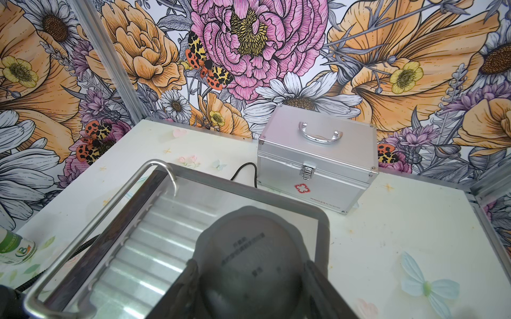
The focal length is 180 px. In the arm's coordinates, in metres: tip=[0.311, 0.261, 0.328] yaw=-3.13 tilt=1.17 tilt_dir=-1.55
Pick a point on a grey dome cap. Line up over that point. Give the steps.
Grey dome cap: at (249, 248)
Going straight down, the gripper lands at: (252, 268)
Offset right in the image ≈ -0.002 m
Offset up in the image ≈ 0.009 m
Image right, in the arm's axes = (cos(yaw), sin(yaw)) = (cos(-3.13), sin(-3.13)) = (-1.000, -0.012)
Image up, in the arm's axes = (-sin(yaw), cos(yaw)) = (0.012, -1.000)
Move = offset right * image right + offset up * image up = -0.002 * (-1.000, -0.012) + 0.009 * (0.012, -1.000) = (0.002, -0.009) m
Goal = tip + move = (0.311, 0.261) + (0.002, -0.009) = (0.313, 0.252) m
Distance to move = sqrt(0.002^2 + (-0.009)^2) = 0.009 m
Lined up before moving (within 0.02 m)? 0.009 < 0.02, so yes
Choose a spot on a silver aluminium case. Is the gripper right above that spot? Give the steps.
Silver aluminium case: at (318, 159)
Going straight down, the gripper lands at: (252, 268)
Offset right in the image ≈ 0.141 m
Offset up in the image ≈ 0.243 m
Image right, in the arm's axes = (cos(yaw), sin(yaw)) = (cos(-3.13), sin(-3.13)) = (-1.000, -0.012)
Image up, in the arm's axes = (-sin(yaw), cos(yaw)) = (0.012, -1.000)
Move = offset right * image right + offset up * image up = 0.141 * (-1.000, -0.012) + 0.243 * (0.012, -1.000) = (-0.138, -0.245) m
Goal = tip + move = (0.311, 0.261) + (-0.138, -0.245) = (0.173, 0.016) m
Distance to move = sqrt((-0.138)^2 + (-0.245)^2) = 0.281 m
Lined up (within 0.02 m)? 0.281 >= 0.02, so no
